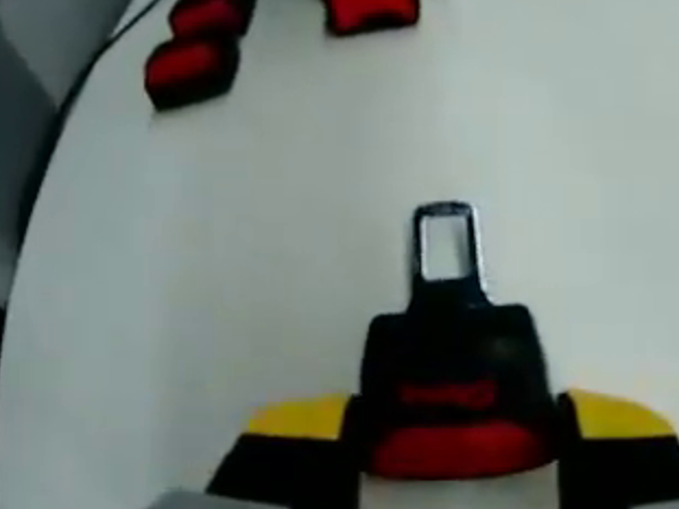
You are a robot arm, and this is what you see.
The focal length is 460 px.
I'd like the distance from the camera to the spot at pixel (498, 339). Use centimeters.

Approx. 11.6 cm.

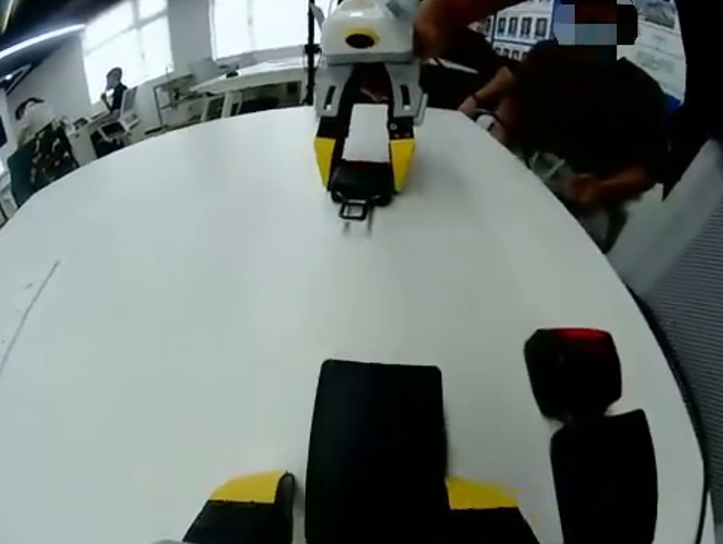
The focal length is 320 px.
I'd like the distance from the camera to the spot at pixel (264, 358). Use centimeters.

Approx. 16.0 cm.

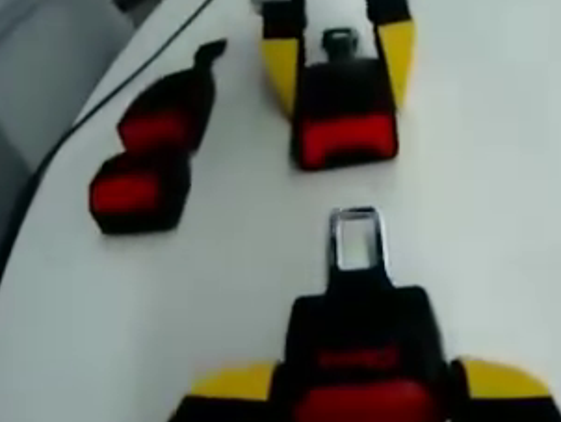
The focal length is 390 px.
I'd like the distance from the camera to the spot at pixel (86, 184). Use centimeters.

Approx. 24.7 cm.

